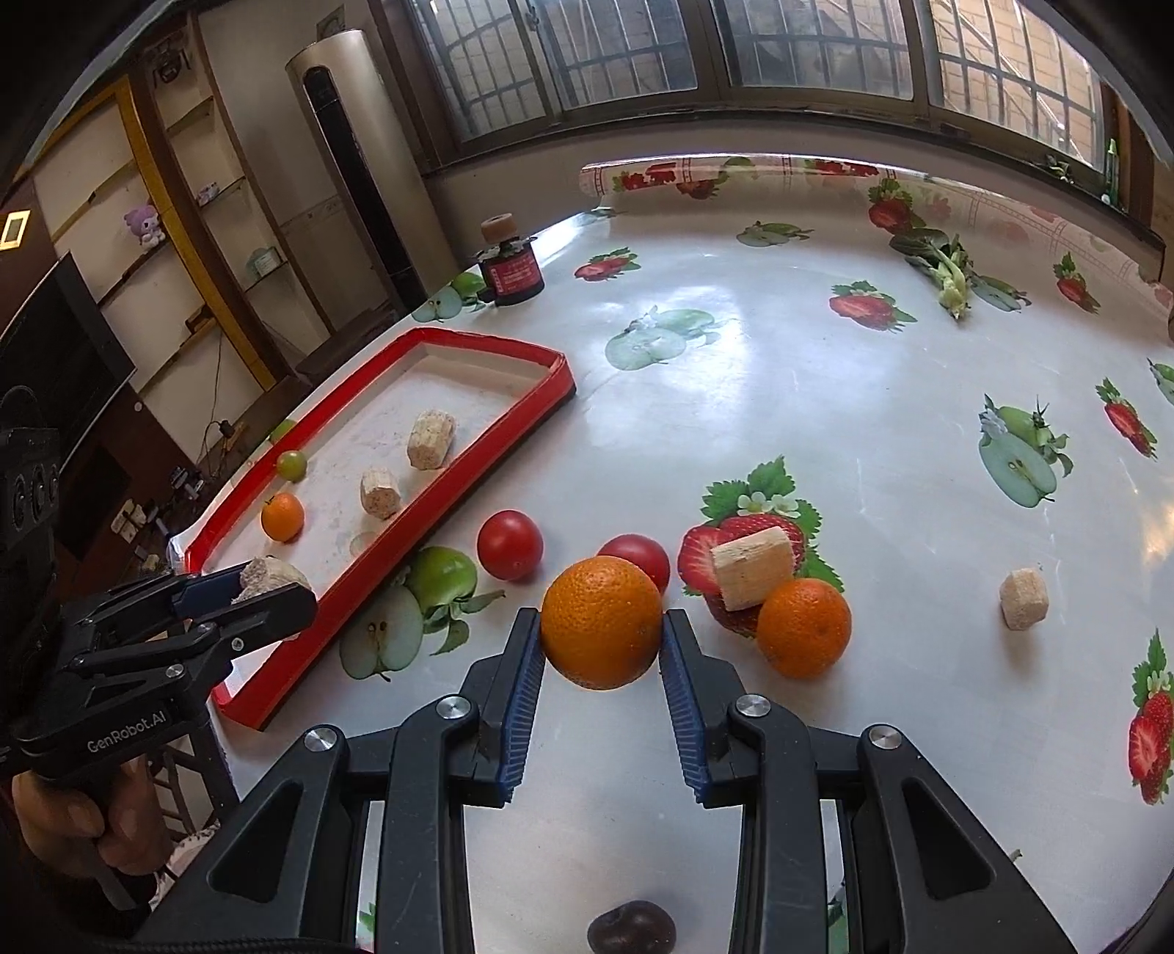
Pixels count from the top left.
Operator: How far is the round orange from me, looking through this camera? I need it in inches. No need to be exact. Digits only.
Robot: 4
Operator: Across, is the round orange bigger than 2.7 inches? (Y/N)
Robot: N.
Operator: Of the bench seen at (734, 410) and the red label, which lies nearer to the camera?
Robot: bench
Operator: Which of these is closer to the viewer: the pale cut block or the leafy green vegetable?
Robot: pale cut block
